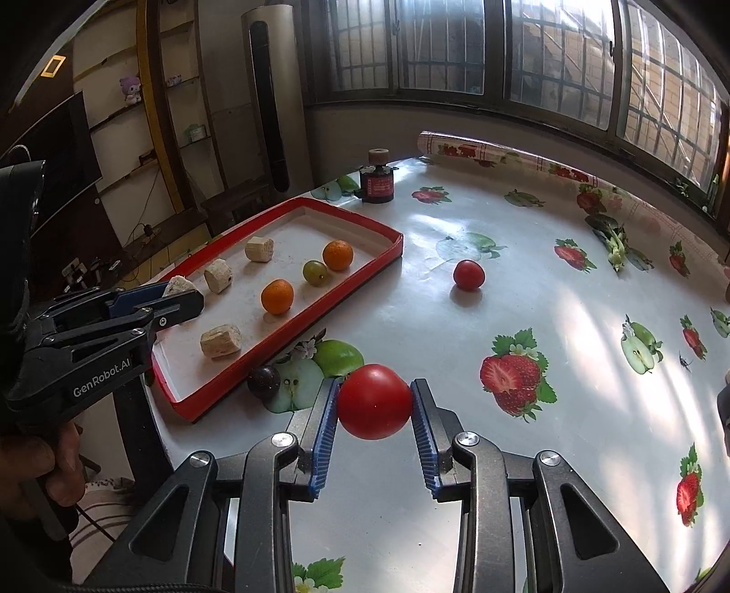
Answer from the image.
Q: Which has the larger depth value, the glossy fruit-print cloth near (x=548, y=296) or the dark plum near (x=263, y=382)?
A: The glossy fruit-print cloth is deeper.
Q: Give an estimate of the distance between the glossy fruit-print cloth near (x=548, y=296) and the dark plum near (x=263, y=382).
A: Around 31 cm, point to point.
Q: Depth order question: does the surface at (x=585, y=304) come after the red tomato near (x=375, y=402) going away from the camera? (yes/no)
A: Yes.
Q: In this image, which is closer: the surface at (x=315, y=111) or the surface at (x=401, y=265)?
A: Pretty sure it's the surface at (x=401, y=265).
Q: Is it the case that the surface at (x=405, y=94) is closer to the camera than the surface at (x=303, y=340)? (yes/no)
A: No.
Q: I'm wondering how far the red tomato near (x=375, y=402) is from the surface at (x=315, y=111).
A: About 227 cm apart.
